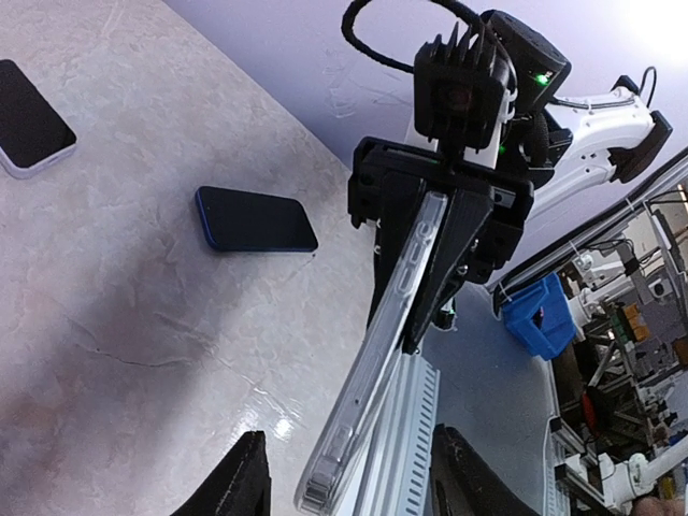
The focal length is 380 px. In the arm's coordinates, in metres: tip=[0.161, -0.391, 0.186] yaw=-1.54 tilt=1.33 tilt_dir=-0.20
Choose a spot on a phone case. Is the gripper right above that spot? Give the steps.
Phone case: at (335, 456)
Spot straight below the gripper: (337, 450)
Offset right in the picture ≈ 0.000 m
Offset up in the picture ≈ -0.002 m
Picture right, in the arm's axes = (cos(yaw), sin(yaw)) = (cos(-1.54), sin(-1.54)) = (0.031, -1.000)
Picture up, in the arm's axes = (-sin(yaw), cos(yaw)) = (1.000, 0.031)
Move = offset right · picture right + offset up · picture up = 0.000 · (0.031, -1.000) + (-0.002) · (1.000, 0.031) = (-0.002, 0.000) m
Target = tip + move = (0.161, -0.391) + (-0.002, 0.000) = (0.159, -0.391) m
Distance to move = √((-0.002)² + 0.000²) = 0.002 m
Lined up (within 0.02 m)? 0.002 < 0.02, so yes
